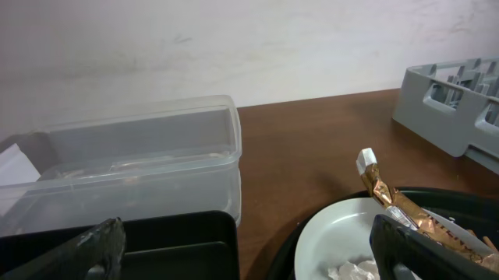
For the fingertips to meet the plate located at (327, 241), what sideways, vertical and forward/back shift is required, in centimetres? Right by 8.4 cm / down by 14.5 cm / forward by 12.5 cm.
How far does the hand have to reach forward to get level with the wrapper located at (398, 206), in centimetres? 14.5 cm.
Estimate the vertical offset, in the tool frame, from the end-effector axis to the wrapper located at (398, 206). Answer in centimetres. Down by 11.3 cm.
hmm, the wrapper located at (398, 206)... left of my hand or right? Right.
